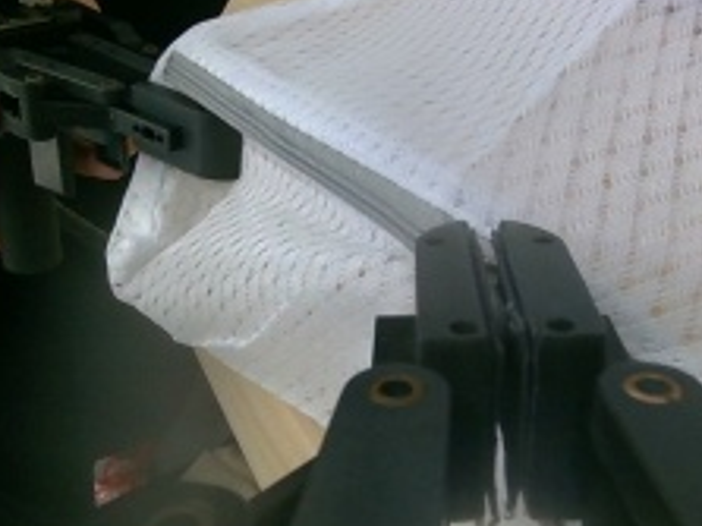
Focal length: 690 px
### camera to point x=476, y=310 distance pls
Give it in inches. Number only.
3.3

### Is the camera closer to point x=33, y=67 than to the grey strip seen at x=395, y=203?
no

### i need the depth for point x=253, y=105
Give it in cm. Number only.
18.5

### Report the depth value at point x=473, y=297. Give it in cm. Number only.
8.6

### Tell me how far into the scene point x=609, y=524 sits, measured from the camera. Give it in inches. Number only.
2.8

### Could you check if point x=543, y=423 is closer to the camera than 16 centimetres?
yes

